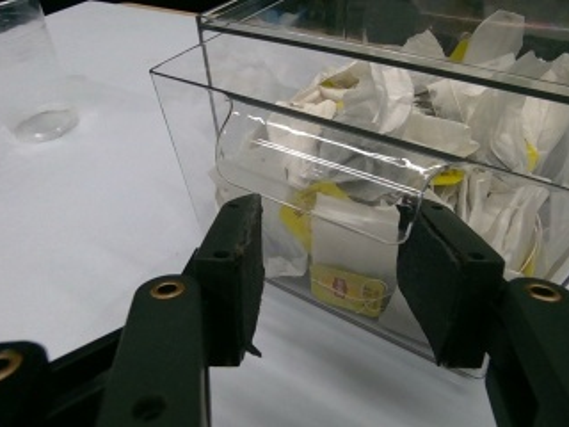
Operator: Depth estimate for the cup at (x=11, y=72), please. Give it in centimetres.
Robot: around 26.2cm
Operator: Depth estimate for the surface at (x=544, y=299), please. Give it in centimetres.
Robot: around 6.2cm
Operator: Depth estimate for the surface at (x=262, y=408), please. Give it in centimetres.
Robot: around 15.5cm
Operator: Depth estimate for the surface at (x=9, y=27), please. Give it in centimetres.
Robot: around 24.7cm
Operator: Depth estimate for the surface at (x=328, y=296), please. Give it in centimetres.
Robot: around 16.5cm
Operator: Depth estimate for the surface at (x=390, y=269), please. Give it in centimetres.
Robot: around 13.0cm
